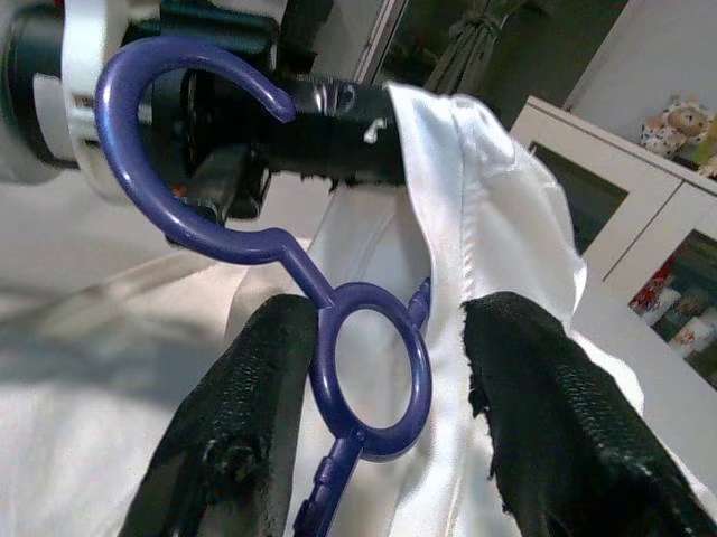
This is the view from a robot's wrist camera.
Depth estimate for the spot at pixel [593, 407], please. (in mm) It's 63 mm away.
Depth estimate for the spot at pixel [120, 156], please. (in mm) It's 83 mm away.
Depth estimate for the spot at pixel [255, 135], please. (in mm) It's 151 mm away.
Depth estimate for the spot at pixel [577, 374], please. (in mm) It's 68 mm away.
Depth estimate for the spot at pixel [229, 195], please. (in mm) It's 123 mm away.
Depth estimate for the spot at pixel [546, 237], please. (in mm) It's 178 mm away.
